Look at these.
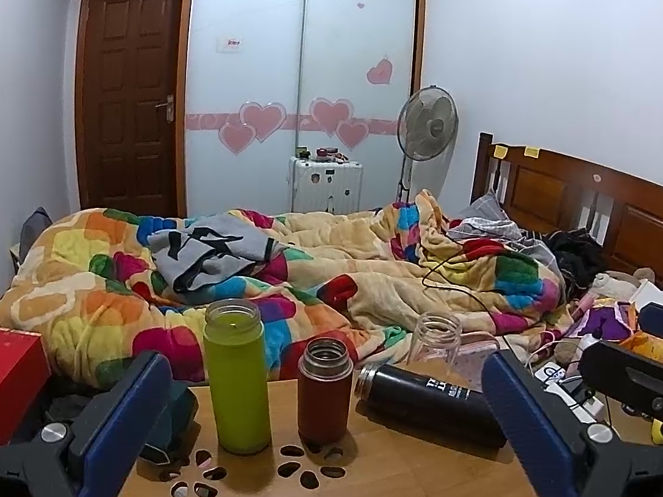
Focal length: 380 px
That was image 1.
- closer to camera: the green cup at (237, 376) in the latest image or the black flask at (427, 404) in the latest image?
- Looks like the green cup.
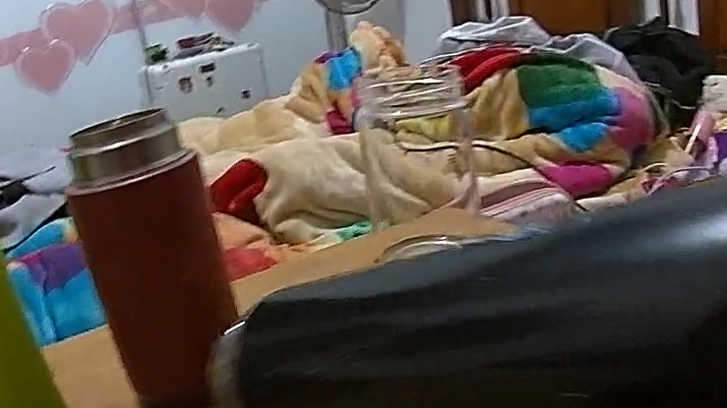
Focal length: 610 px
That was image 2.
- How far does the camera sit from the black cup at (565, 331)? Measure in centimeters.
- The black cup at (565, 331) sits about 12.5 centimeters away.
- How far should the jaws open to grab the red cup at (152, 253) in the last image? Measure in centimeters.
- 5.6 centimeters
